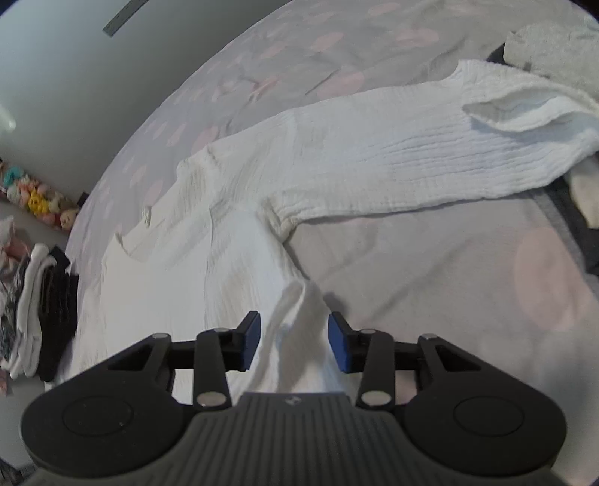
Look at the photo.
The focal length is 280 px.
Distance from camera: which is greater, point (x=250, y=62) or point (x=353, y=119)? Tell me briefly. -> Point (x=250, y=62) sits farther back.
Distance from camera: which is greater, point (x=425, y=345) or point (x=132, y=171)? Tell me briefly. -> Point (x=132, y=171) sits farther back.
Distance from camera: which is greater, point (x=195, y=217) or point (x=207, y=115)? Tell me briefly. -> Point (x=207, y=115) sits farther back.
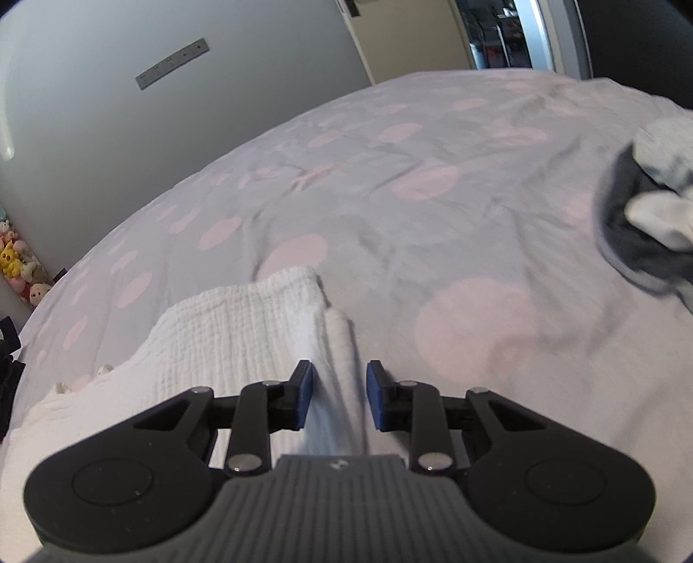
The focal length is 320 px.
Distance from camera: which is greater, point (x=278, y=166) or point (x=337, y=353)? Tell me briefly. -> Point (x=278, y=166) sits farther back.
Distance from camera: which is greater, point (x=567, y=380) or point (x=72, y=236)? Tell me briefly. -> Point (x=72, y=236) sits farther back.
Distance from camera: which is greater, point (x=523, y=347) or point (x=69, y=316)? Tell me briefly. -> Point (x=69, y=316) sits farther back.
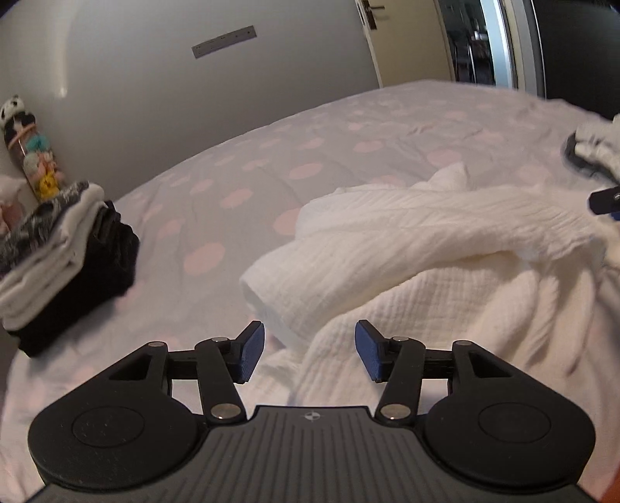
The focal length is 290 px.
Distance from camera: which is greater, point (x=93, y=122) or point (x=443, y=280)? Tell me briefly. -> Point (x=93, y=122) sits farther back.
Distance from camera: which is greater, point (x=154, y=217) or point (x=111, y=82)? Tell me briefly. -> Point (x=111, y=82) sits farther back.
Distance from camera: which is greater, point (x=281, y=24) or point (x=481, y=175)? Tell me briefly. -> Point (x=281, y=24) sits farther back.
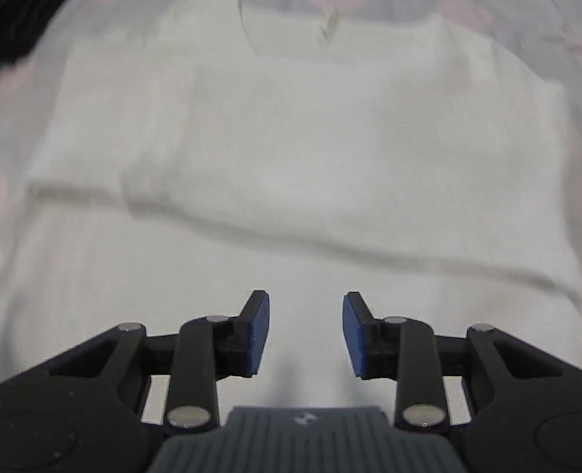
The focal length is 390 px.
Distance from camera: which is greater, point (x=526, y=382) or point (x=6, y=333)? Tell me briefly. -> Point (x=6, y=333) sits farther back.
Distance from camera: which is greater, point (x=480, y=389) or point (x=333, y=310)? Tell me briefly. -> Point (x=333, y=310) sits farther back.
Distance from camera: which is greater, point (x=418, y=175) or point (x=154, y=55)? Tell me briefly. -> Point (x=154, y=55) sits farther back.
